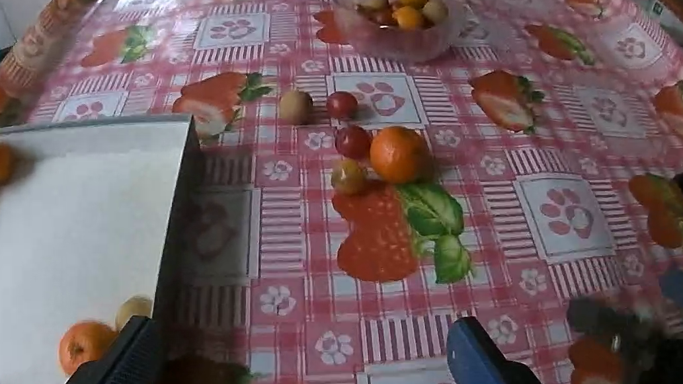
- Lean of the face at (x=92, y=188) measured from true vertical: 89 degrees
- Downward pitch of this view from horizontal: 53 degrees
